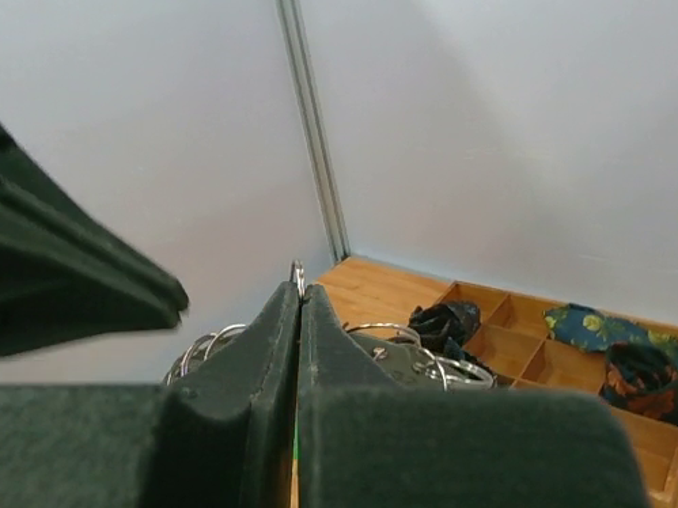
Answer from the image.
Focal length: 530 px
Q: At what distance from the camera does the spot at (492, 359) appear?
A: 741 mm.
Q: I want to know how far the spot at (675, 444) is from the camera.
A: 543 mm.
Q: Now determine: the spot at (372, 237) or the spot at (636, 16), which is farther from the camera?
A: The spot at (372, 237).
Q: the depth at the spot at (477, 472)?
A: 31 mm.
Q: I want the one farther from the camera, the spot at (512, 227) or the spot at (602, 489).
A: The spot at (512, 227).
